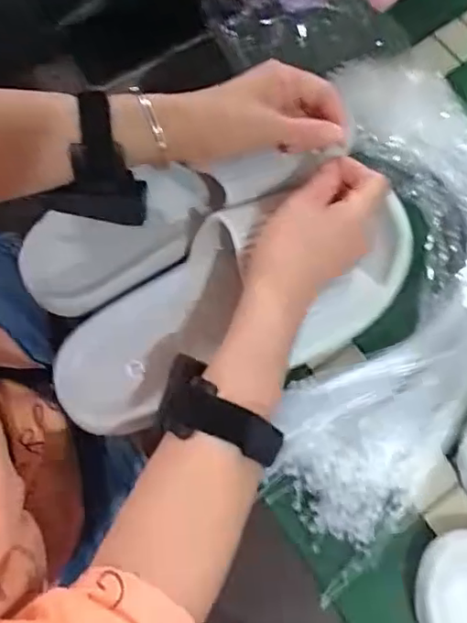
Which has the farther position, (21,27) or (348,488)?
(21,27)

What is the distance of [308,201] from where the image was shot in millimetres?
388

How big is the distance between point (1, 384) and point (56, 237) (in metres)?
0.118

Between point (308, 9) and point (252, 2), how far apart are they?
51 mm

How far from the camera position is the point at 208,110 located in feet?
1.335

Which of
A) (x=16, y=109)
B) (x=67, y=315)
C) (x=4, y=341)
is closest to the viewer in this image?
(x=16, y=109)

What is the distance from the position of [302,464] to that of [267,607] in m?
0.112

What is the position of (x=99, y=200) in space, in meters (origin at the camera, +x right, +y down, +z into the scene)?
(-0.098, -0.081, 0.432)

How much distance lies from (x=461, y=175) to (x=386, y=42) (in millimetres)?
157

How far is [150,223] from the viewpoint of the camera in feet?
1.528

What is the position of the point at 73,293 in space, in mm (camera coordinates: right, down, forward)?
(-120, -13, 447)

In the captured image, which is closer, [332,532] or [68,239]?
[332,532]

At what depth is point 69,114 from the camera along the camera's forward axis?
384 millimetres

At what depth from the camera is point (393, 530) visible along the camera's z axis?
15.70 inches

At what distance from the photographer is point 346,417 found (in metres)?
0.411

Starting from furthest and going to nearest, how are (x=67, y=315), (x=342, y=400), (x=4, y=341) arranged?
(x=4, y=341) → (x=67, y=315) → (x=342, y=400)

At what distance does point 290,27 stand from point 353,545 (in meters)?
0.436

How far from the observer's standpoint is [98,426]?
1.418ft

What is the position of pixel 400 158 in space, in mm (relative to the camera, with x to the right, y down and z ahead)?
(134, -122, 471)

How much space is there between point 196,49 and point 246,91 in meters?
0.177

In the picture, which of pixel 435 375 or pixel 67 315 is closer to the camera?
pixel 435 375

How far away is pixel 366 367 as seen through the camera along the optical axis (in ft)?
1.369

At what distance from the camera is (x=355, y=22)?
0.516 meters
